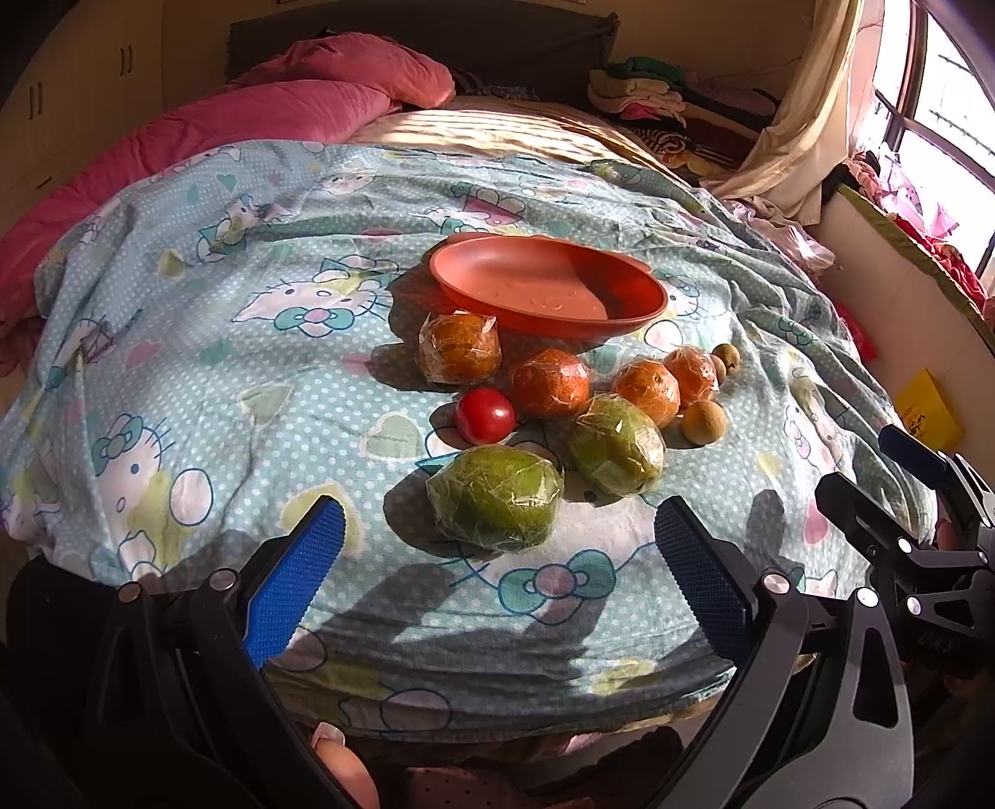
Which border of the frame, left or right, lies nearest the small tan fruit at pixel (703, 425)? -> Right
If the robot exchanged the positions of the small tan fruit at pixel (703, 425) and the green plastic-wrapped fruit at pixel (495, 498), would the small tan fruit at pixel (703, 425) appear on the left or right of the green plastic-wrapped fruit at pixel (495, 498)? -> Left
